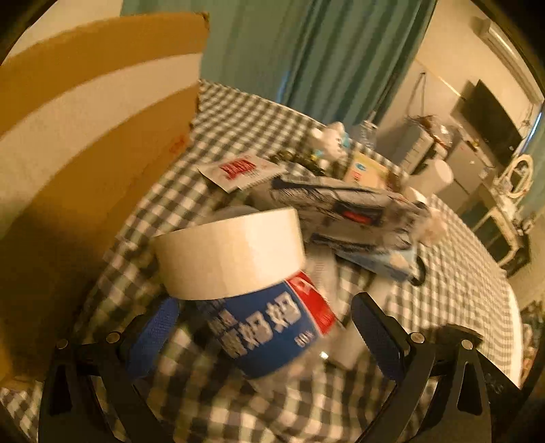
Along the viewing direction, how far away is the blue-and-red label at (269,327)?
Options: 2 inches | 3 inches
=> 3 inches
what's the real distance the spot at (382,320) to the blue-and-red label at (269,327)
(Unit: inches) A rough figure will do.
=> 2 inches
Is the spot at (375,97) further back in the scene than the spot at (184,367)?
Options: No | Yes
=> Yes
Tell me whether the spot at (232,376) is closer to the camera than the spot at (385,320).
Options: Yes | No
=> No
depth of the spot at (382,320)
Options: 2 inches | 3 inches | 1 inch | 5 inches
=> 3 inches
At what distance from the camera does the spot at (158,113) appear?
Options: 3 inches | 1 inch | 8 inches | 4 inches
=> 4 inches
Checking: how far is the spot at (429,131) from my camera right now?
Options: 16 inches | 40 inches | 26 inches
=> 40 inches
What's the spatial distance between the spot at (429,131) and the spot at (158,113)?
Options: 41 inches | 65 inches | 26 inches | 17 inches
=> 65 inches
